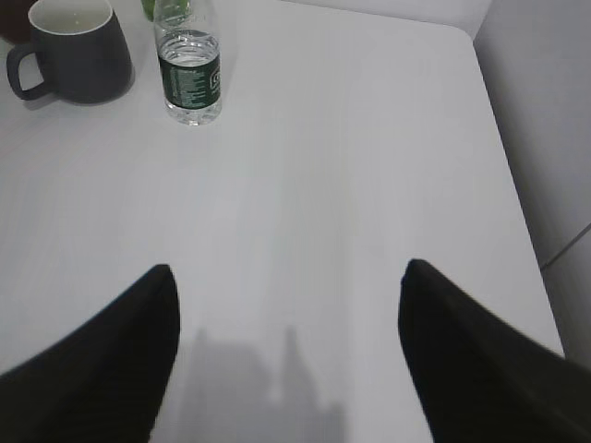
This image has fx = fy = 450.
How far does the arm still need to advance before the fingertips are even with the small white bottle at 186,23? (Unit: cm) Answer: About 32.9 centimeters.
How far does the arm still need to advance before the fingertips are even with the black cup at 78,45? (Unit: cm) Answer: About 34.2 centimeters.
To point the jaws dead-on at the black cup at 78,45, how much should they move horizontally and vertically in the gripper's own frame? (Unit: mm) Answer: Left by 187 millimeters, then up by 33 millimeters.
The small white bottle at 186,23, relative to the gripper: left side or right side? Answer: Left.
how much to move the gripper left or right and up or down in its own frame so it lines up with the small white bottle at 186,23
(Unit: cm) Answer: Left by 8.7 centimeters, then up by 5.3 centimeters.
